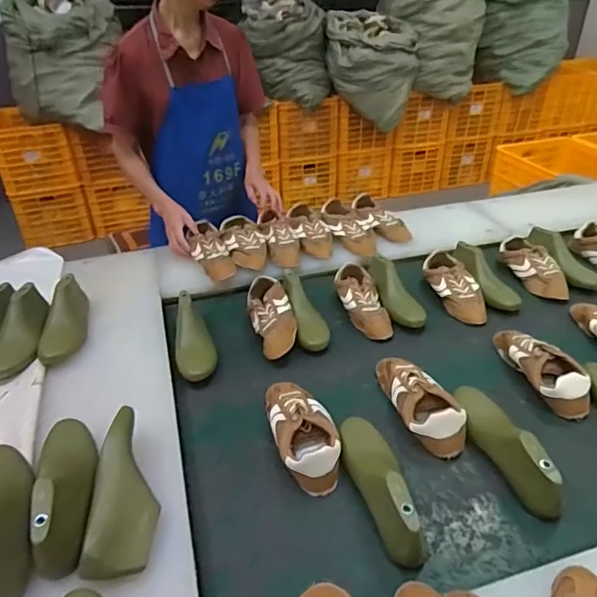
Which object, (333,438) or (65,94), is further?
(65,94)

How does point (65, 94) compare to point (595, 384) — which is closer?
point (595, 384)

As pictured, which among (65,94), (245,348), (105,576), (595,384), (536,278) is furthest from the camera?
(65,94)

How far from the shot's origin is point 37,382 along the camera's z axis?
3.020ft

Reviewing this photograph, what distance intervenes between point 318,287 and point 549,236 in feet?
2.143

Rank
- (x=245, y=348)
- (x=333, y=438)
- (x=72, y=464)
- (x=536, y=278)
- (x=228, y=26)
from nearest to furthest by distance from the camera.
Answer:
(x=72, y=464) → (x=333, y=438) → (x=245, y=348) → (x=536, y=278) → (x=228, y=26)

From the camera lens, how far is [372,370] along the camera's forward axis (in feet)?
3.357

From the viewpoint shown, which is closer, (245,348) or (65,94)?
(245,348)

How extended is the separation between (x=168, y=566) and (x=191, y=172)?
3.354 ft

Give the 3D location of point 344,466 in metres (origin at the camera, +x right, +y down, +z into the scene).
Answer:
(0.075, 0.277, 0.814)

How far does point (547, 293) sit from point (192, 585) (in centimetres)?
103.4

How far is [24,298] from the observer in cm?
102.2

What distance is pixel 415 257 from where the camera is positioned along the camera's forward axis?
54.48 inches

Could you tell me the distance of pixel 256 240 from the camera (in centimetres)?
132.8

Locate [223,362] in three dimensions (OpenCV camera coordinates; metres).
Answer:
(-0.157, 0.135, 1.034)

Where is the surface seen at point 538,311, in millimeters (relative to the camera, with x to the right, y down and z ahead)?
(580, 30, 1195)

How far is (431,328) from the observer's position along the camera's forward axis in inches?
45.40

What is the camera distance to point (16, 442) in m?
0.795

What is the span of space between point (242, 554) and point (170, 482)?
0.497 feet

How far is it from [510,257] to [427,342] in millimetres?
412

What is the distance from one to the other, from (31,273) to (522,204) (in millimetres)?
1489

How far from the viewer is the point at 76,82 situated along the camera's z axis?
2.539m

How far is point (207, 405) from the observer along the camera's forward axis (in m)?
0.945
